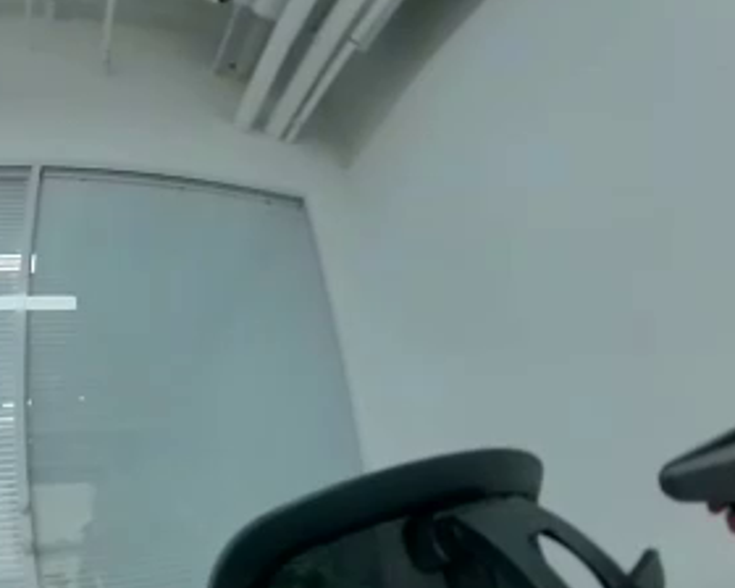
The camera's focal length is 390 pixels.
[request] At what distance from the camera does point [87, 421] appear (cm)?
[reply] Approximately 84.2 centimetres.
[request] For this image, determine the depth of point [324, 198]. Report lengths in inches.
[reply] Approximately 72.3 inches.
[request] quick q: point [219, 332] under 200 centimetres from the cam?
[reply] Yep.
